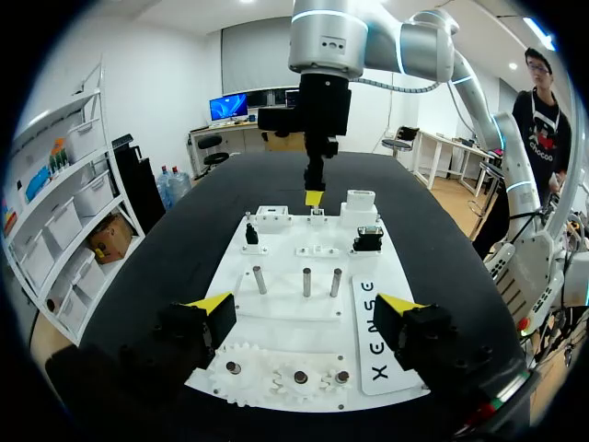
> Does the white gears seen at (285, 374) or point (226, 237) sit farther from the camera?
Point (226, 237)
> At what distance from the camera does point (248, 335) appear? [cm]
About 16.7 cm
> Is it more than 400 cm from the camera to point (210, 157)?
No
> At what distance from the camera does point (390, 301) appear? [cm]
About 9.0 cm
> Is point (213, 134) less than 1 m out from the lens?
No
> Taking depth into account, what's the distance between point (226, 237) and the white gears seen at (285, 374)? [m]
About 0.241 m
